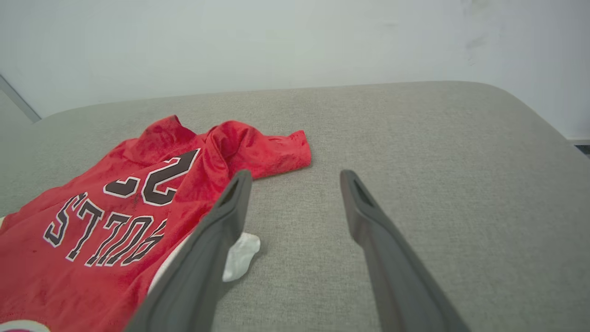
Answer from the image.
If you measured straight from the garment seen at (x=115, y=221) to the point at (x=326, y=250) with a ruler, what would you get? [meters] Around 0.237 metres.
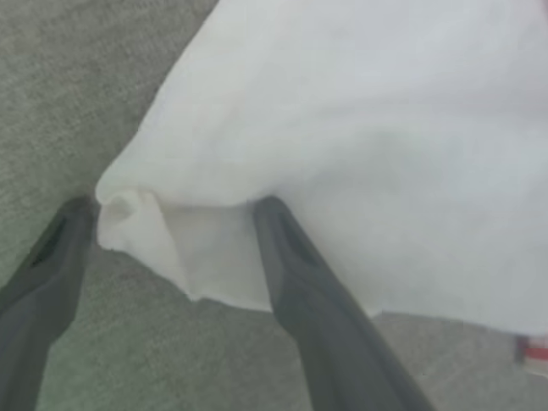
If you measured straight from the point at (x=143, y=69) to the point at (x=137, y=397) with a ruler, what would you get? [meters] Around 0.077 metres.
